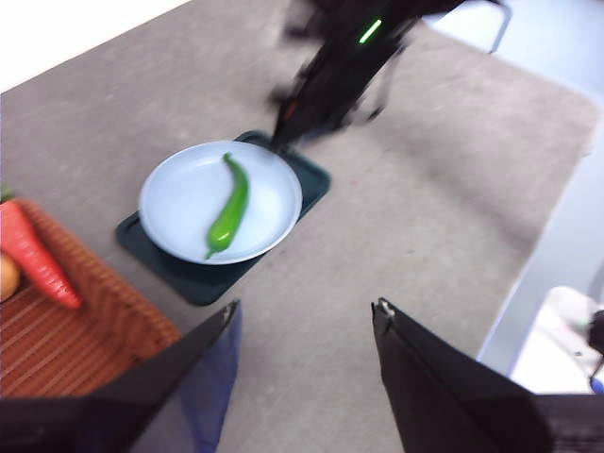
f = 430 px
Pointing the fingers straight at the brown woven wicker basket @ (59, 351) calls for a shift of 25.4 centimetres left and 20.1 centimetres down.
Measured against the claw, the black tray @ (200, 283) lies left.
Compared with the fingertips, the pepper @ (223, 230) sits off to the side by 10.5 centimetres left.
Looking down the gripper's axis, the fingertips are behind the pepper @ (223, 230) by 37.4 centimetres.
